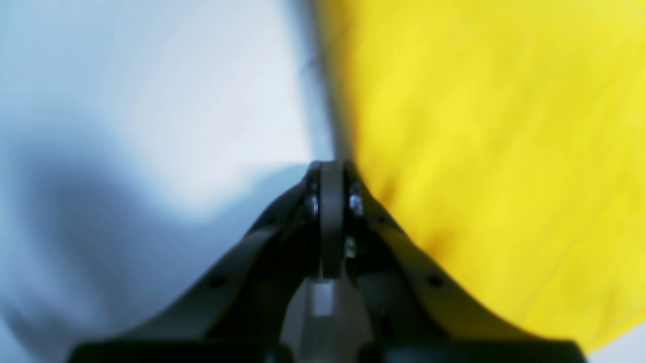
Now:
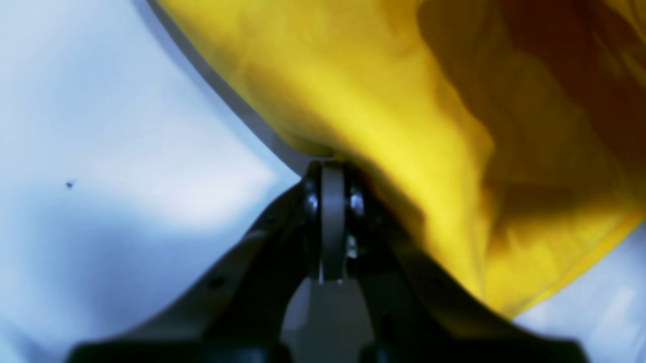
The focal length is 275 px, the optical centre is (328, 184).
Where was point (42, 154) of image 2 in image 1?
[262, 53]
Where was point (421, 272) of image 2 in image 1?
on the gripper
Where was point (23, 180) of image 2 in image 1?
[239, 72]
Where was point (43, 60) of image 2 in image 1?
out of view
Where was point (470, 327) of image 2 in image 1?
on the gripper
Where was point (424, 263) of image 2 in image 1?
on the gripper
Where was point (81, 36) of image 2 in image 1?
out of view
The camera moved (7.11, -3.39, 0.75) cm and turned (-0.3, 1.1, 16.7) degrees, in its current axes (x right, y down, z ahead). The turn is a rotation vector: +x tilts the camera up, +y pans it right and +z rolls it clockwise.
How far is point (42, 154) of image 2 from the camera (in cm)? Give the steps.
Match in image 1: (262, 53)
Lens distortion: small
Without the rotation = (262, 53) rotated by (0.3, -1.1, -16.7) degrees = (221, 76)
Parallax in x = 221 − 42 = 179 px
Pixels from centre = 221 − 328 = -107 px
Depth = (focal length × move right − pixels from centre × move ahead) ÷ parallax = (275 × 7.11 − (-107) × 0.75) ÷ 179 = (1955.25 − (-80.25)) ÷ 179 = 2035.5 ÷ 179 = 11.4 cm
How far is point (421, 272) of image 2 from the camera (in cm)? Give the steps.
Match in image 1: it moves with the camera, so can't triangulate
Depth ≈ 6.6 cm
